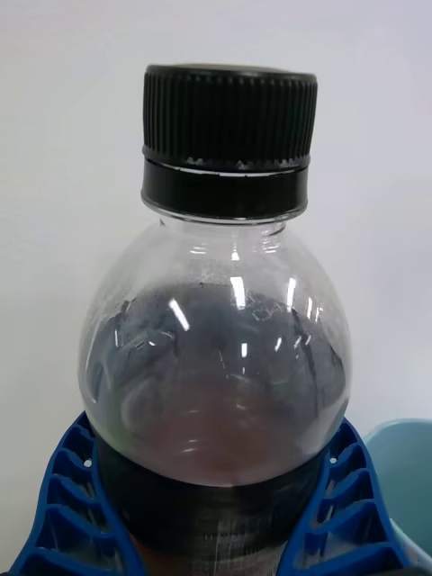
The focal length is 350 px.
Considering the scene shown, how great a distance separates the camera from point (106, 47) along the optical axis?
23.9 centimetres

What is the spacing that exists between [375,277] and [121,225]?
0.722 feet

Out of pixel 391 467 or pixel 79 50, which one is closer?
pixel 79 50

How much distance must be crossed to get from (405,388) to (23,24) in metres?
0.44

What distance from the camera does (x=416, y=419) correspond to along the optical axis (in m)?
0.33

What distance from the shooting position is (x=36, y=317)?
0.24 metres

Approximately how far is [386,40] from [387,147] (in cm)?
7.8

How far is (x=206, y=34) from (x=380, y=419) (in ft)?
1.22

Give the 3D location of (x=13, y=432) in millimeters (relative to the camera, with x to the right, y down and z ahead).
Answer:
(-146, 104, 254)

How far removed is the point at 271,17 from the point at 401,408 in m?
0.37

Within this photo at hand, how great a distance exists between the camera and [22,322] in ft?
0.80

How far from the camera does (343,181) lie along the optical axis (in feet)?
0.92

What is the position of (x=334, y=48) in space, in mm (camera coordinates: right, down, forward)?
(90, -182, 264)

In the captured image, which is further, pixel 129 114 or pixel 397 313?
pixel 397 313

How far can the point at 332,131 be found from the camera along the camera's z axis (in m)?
0.27

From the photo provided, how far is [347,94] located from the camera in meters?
0.27

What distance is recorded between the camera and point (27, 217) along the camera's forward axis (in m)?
0.24

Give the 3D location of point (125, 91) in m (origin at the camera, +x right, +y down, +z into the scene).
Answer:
(-0.062, -0.138, 0.244)

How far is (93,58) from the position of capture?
0.24 meters

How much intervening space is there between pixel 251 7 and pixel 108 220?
0.18m
